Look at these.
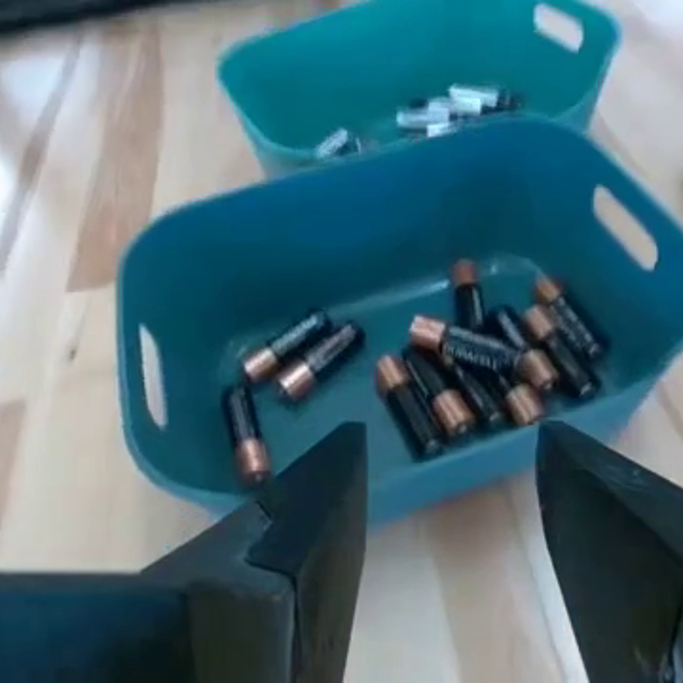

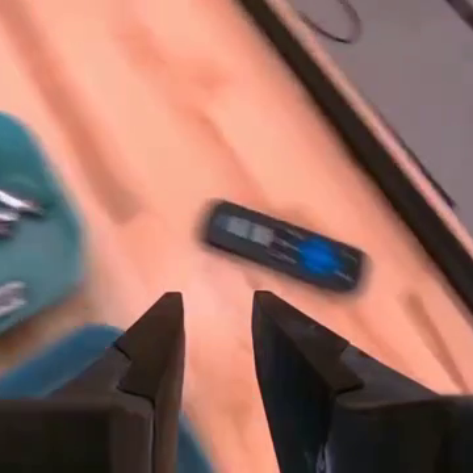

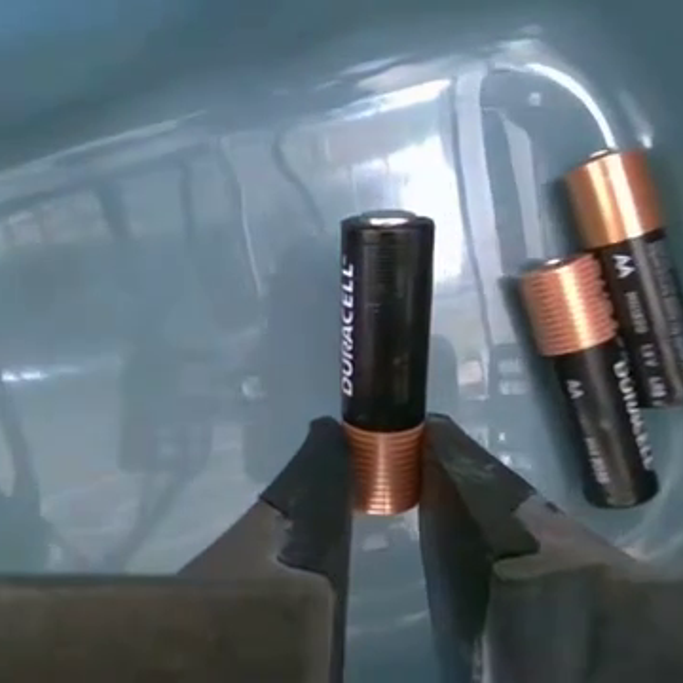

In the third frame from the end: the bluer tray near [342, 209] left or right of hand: Left.
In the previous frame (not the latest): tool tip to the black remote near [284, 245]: 25 cm.
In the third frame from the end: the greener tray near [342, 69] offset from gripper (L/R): Left: 4 cm.
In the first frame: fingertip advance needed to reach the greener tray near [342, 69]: 35 cm.
